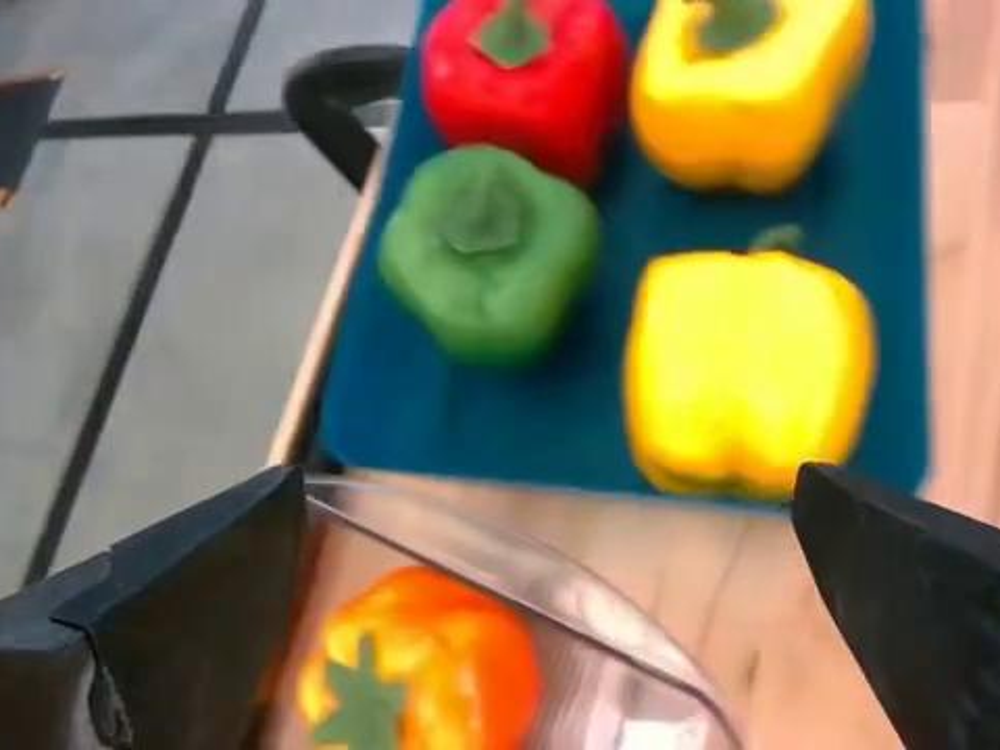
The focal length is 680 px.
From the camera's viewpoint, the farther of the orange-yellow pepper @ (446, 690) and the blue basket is the blue basket.
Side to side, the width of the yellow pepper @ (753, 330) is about 0.068 metres.
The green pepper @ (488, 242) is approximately 0.068 metres in width.
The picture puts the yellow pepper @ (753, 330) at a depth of 0.190 metres.
